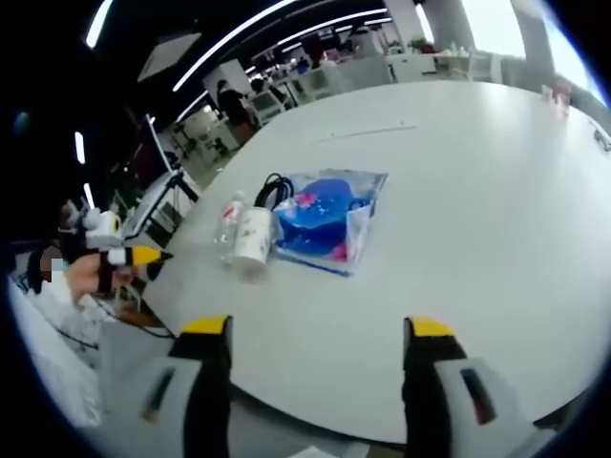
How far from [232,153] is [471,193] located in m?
4.55

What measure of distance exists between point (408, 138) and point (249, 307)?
1.485 feet

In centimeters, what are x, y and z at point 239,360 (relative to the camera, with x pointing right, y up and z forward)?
(-10.0, -17.2, 21.5)

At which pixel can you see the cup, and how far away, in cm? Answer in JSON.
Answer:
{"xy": [254, 236], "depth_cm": 28.1}

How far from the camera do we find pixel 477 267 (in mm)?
169

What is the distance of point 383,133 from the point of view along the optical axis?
16.99 inches

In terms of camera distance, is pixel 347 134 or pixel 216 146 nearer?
pixel 347 134

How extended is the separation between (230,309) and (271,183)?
0.25 metres

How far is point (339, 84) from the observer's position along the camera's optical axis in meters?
1.09

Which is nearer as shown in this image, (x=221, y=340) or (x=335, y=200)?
(x=221, y=340)

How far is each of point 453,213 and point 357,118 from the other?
1.526ft

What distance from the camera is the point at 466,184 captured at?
24.1cm

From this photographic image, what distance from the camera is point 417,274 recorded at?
7.94 inches

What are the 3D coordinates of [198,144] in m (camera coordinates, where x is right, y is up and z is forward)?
(-3.164, 2.393, 4.435)

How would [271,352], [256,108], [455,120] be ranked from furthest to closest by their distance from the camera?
[256,108] → [455,120] → [271,352]

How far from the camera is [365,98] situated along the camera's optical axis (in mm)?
686

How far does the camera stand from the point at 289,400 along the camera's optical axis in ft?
0.53

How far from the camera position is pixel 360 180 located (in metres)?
0.33
